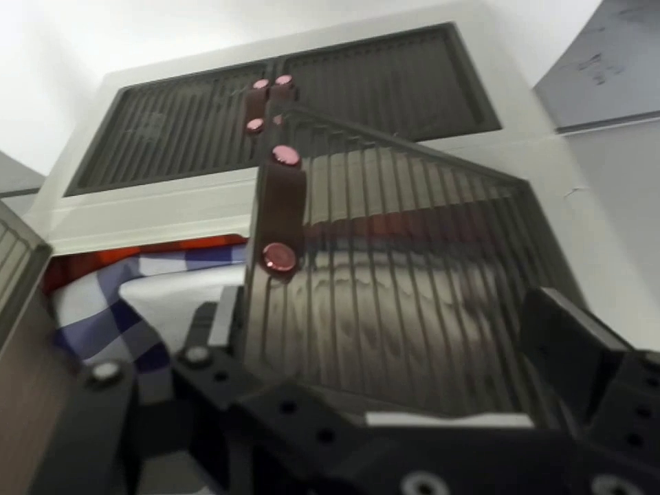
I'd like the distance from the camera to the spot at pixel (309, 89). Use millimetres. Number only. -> 516
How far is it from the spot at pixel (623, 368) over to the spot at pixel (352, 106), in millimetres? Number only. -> 399
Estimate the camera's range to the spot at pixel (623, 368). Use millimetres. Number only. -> 117
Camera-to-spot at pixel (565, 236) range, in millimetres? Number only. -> 330
